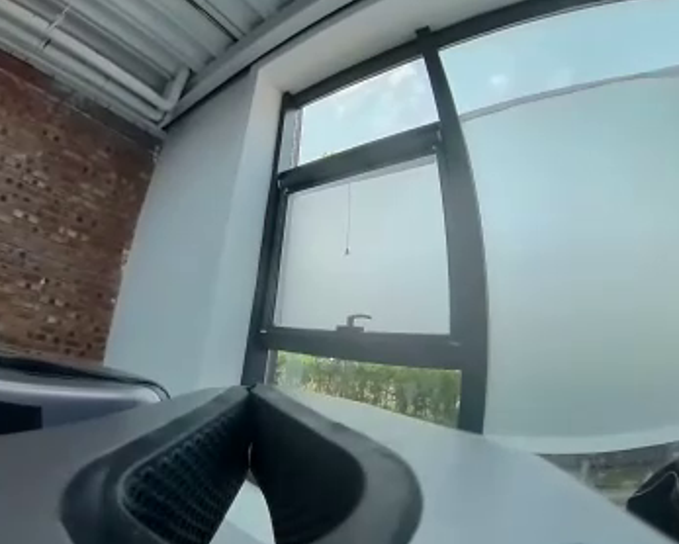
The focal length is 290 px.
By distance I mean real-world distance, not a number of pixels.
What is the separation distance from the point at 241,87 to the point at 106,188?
1.26 m

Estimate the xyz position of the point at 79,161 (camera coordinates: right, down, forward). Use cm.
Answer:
(-179.9, -76.9, 144.5)

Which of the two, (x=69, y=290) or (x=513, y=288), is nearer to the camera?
(x=513, y=288)

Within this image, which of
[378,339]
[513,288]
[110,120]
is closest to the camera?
[513,288]

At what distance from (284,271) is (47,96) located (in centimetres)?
211.8

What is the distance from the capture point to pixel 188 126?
1890 millimetres

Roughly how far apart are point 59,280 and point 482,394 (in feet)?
7.47

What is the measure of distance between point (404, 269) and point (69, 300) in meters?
2.02

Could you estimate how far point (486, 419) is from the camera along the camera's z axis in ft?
3.04

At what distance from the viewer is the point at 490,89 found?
119.2cm

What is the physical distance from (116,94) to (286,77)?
1255 mm

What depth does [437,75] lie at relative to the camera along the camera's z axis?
1232mm

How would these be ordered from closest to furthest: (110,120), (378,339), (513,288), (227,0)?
1. (513,288)
2. (378,339)
3. (227,0)
4. (110,120)

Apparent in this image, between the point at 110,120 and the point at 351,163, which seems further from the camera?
the point at 110,120

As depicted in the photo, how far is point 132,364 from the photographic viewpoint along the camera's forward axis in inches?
54.59

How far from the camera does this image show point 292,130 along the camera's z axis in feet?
5.75

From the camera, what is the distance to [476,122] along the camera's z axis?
1197 millimetres

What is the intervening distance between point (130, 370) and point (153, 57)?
2316mm

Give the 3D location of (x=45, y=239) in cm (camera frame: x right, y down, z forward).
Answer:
(-183.2, -16.2, 126.1)

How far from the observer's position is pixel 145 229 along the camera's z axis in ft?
5.79

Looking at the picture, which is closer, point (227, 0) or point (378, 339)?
point (378, 339)

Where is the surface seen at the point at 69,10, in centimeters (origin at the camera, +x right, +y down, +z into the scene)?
(-176.5, -185.6, 99.4)

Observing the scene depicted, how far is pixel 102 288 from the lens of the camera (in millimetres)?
1631
